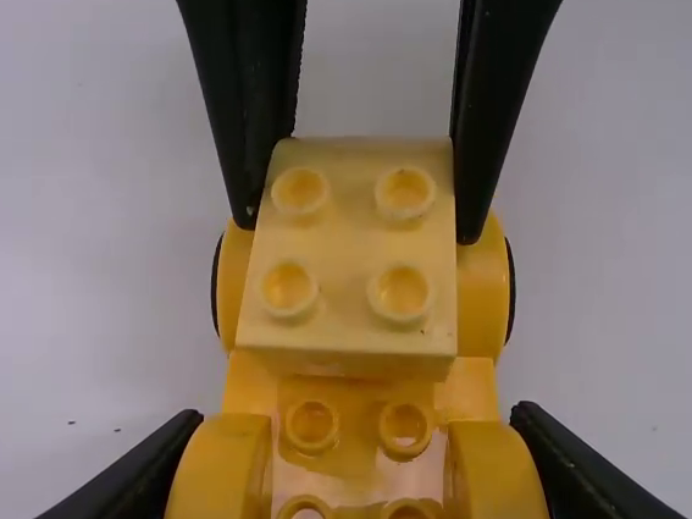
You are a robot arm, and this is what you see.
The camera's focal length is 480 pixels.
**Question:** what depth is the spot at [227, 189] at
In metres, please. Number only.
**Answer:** 0.082

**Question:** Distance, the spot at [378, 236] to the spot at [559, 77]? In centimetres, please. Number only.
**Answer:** 12.7

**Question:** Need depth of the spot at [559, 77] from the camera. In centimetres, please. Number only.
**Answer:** 16.6

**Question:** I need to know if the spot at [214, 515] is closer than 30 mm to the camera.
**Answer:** no

